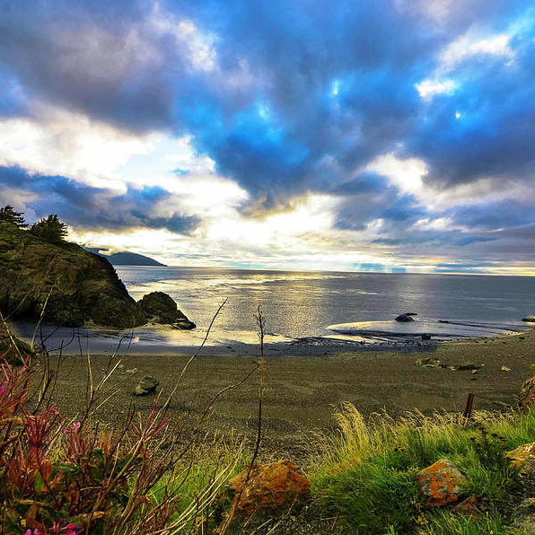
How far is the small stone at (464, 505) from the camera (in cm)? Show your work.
Edges: (452, 508), (478, 508)
Actual size: about 26.7 cm
Apparent size = 478 - 452 = 26 px
Focal length: about 380 px
Distance = focal length * actual size / apparent size = 380 * 26.7 / 26 = 390.2 cm
